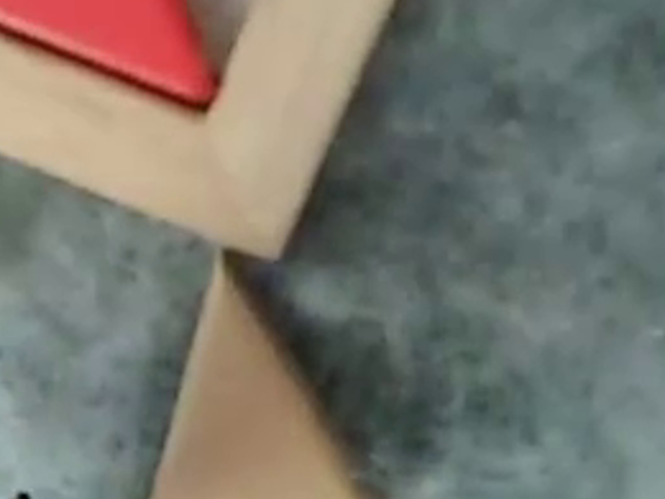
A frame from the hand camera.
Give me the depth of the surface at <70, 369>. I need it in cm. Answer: 12.8 cm.
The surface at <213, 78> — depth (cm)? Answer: 10.7 cm.
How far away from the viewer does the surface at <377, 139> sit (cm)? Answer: 11.8 cm.
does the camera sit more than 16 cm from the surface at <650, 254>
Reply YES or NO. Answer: NO.
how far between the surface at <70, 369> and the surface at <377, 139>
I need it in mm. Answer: 42 mm.
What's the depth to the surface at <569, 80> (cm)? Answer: 11.5 cm.
